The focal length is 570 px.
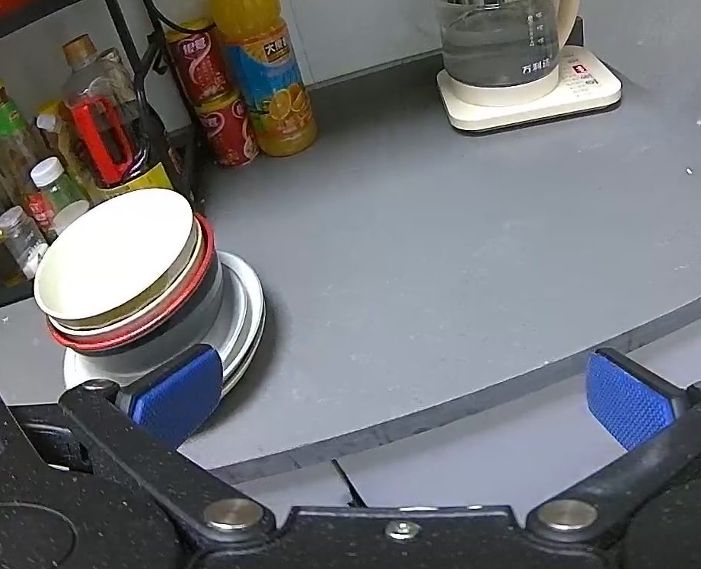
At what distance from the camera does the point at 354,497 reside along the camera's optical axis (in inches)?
20.25

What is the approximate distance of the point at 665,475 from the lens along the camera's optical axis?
2.48 inches

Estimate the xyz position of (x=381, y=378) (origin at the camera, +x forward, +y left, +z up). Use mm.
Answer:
(439, -24, -74)

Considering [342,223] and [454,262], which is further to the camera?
[342,223]

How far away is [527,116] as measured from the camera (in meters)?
0.62

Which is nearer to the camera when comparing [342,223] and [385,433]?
[385,433]

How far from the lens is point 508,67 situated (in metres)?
0.59

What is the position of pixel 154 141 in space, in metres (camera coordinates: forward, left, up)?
(0.544, 0.204, 0.141)

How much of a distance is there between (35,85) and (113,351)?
0.48 meters

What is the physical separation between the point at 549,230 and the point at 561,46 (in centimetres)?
31.2

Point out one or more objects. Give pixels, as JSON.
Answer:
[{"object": "glass kettle", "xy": [501, 17]}]

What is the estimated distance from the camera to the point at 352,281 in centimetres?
52.6

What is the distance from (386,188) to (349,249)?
0.10m

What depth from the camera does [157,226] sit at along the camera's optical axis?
45.0 cm

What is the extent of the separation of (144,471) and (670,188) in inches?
22.16

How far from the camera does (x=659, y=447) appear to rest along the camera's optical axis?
2.72 inches

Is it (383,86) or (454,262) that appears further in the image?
(383,86)

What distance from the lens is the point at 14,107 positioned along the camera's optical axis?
563 mm
